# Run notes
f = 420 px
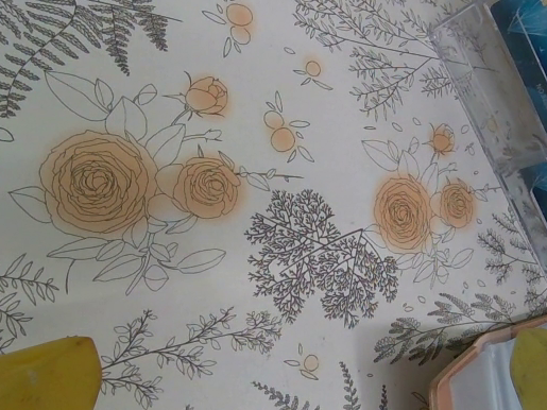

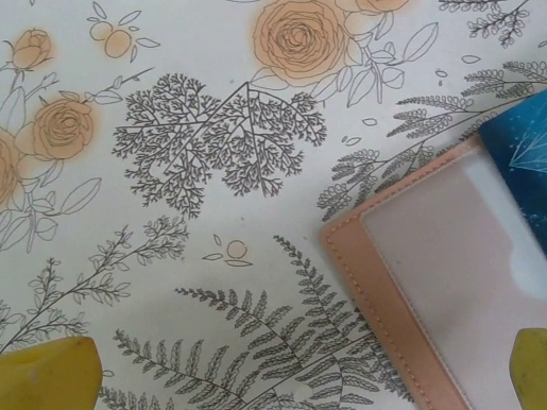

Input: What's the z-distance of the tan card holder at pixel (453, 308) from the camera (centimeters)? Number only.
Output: 14.8
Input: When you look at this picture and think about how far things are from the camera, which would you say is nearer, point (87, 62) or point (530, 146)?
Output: point (530, 146)
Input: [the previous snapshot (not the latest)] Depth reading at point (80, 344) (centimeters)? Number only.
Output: 9.1
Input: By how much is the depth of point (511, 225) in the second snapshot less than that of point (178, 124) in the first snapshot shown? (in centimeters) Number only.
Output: 2.6
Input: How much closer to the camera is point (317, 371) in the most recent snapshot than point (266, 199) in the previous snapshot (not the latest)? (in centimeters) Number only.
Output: 3.5
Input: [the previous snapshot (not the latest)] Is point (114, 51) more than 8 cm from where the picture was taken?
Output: yes
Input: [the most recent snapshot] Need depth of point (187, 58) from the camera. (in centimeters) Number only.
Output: 17.4
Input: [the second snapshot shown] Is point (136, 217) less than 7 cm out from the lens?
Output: no
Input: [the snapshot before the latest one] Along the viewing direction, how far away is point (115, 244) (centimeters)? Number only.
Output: 15.8
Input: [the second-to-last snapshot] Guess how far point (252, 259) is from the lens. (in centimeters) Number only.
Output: 18.0
